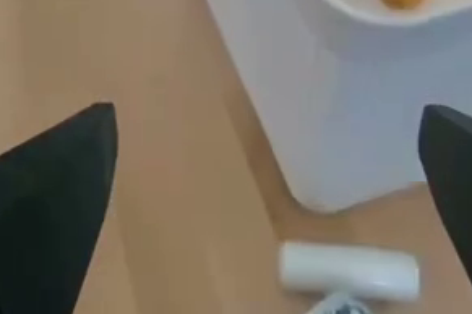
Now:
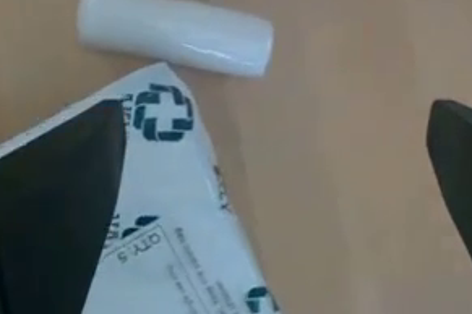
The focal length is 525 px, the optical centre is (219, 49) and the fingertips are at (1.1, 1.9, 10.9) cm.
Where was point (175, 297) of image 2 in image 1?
out of view
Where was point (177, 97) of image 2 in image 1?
out of view
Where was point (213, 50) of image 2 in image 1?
[376, 281]
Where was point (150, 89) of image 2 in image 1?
[343, 307]
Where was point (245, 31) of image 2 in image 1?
[397, 264]
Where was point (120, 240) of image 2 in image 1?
out of view
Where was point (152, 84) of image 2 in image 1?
[345, 304]
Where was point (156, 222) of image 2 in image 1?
out of view
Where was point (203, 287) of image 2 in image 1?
out of view
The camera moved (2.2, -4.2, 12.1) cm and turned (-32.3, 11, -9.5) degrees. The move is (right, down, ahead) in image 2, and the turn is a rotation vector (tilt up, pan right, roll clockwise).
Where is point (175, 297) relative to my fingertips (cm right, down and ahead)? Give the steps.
Same point in image 1: out of view, so can't triangulate
Depth: about 16.8 cm
Right of the camera = (x - centre x) * depth / focal length = (175 - 219) * 16.8 / 525 = -1.4 cm
Down from the camera = (y - centre y) * depth / focal length = (297 - 49) * 16.8 / 525 = 7.9 cm
From the fingertips = (right, down, depth) - fingertips = (-1.4, 7.9, 16.8) - (1.1, 1.9, 10.9) = (-2.5, 6.0, 5.9) cm
If I closed now, would that point be between the fingertips? no
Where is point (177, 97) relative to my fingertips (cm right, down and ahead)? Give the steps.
Same point in image 1: out of view, so can't triangulate
Depth: about 18.5 cm
Right of the camera = (x - centre x) * depth / focal length = (177 - 219) * 18.5 / 525 = -1.5 cm
Down from the camera = (y - centre y) * depth / focal length = (97 - 49) * 18.5 / 525 = 1.7 cm
From the fingertips = (right, down, depth) - fingertips = (-1.5, 1.7, 18.5) - (1.1, 1.9, 10.9) = (-2.6, -0.2, 7.6) cm
If I closed now, would that point be between the fingertips? no
